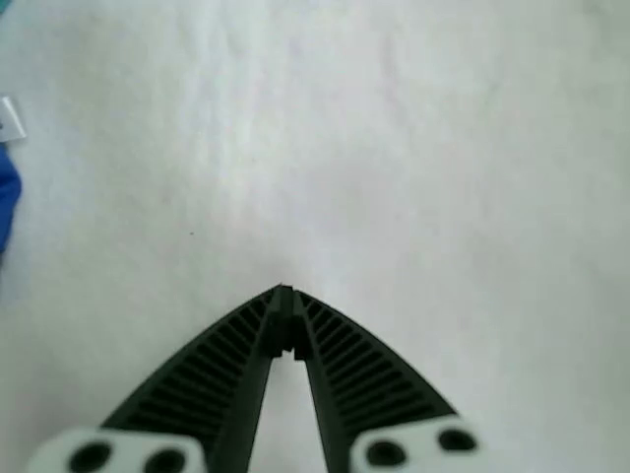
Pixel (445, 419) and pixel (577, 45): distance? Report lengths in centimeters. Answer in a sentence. Pixel (445, 419) and pixel (577, 45) sit about 11.0 cm from each other.
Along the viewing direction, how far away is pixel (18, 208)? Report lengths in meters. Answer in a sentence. Pixel (18, 208) appears at a camera distance of 0.150 m.
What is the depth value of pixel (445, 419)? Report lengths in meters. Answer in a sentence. Looking through the camera, pixel (445, 419) is about 0.079 m away.
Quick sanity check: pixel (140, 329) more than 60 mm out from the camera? yes
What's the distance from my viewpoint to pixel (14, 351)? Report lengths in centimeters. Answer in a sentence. Relative to the camera, pixel (14, 351) sits at a depth of 15.1 cm.
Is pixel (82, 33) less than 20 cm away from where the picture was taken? yes
